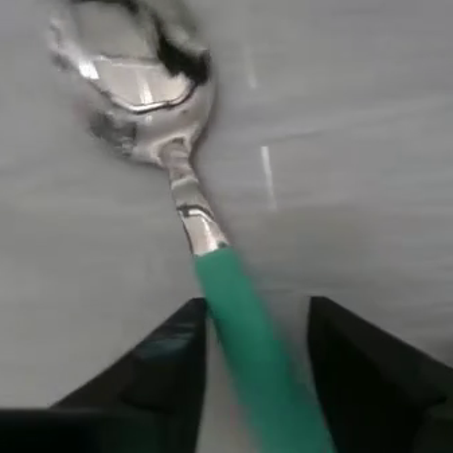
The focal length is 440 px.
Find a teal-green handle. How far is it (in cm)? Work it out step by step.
Pixel: (276, 397)
Opposite edges: (234, 381), (289, 359)
Size in pixels = sqrt((289 - 234)**2 + (381 - 359)**2) = 59 px
Actual size ~ 1.3 cm
Distance from the camera = focal length * actual size / size in pixels = 440 * 1.3 / 59 = 9.7 cm
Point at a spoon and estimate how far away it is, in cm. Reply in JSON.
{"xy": [129, 50], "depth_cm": 10.9}
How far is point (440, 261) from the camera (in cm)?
9.4
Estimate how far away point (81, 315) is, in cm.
11.1
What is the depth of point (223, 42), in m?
0.105
